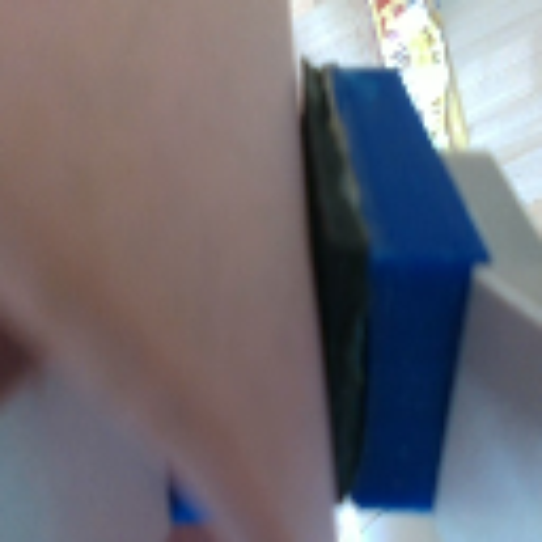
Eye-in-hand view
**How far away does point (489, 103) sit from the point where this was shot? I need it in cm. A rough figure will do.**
44

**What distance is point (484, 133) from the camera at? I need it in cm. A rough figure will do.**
44

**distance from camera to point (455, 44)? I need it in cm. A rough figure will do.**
43

